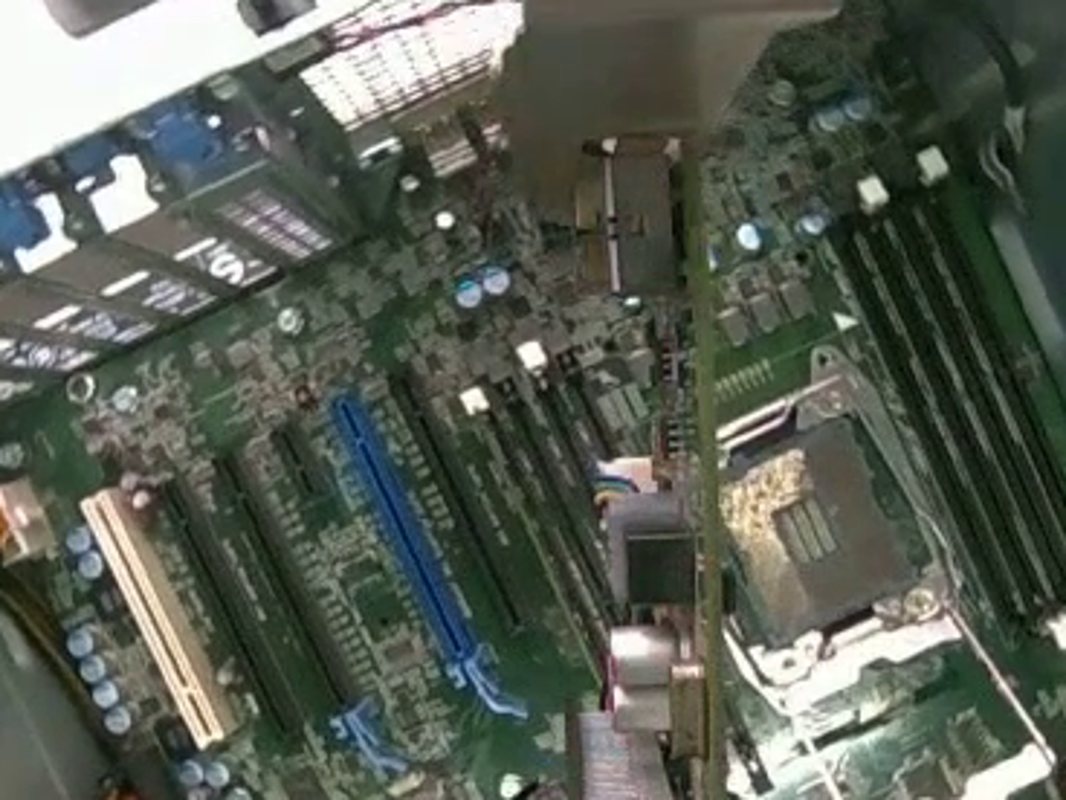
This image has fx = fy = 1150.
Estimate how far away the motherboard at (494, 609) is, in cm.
36.7
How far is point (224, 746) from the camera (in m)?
0.366
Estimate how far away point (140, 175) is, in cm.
25.1
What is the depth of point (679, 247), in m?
0.122
